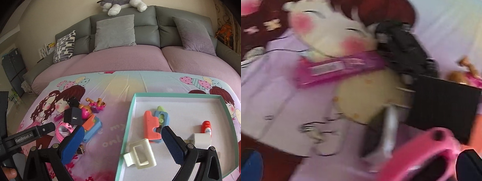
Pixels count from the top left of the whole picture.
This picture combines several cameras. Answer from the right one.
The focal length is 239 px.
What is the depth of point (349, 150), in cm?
17.7
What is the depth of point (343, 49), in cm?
22.2
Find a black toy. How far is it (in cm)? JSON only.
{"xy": [403, 49], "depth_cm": 20.9}
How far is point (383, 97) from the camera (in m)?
0.209
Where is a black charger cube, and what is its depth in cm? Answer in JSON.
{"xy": [444, 108], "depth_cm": 15.6}
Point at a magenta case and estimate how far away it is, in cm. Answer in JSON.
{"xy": [335, 68], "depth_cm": 20.2}
